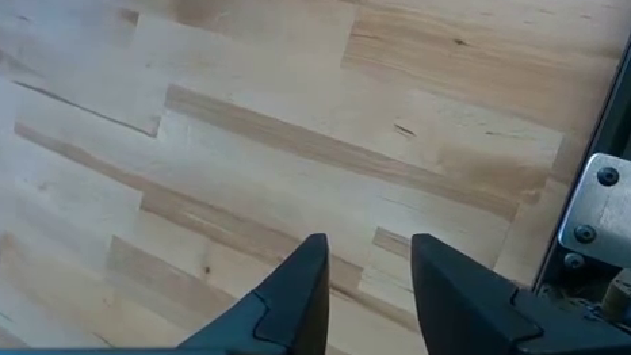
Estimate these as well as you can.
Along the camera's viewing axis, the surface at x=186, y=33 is 33 cm out.
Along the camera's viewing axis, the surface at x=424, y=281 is 10 cm out.
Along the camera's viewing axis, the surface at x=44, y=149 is 39 cm out.
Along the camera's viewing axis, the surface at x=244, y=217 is 32 cm out.
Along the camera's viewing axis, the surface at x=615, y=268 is 12 cm out.
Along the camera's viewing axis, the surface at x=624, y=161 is 20 cm out.
